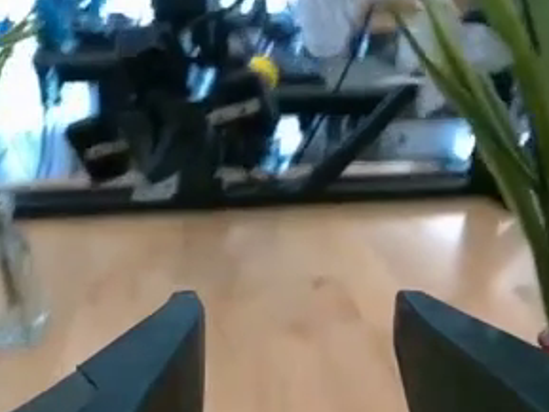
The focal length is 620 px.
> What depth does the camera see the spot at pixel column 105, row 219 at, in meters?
0.748 m
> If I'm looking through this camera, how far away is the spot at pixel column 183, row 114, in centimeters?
53.6 cm
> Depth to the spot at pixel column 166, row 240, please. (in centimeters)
68.0 cm
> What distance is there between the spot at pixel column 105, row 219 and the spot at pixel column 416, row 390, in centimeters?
69.1 cm
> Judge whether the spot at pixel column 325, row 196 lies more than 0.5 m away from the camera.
yes
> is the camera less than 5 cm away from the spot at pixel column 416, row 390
no
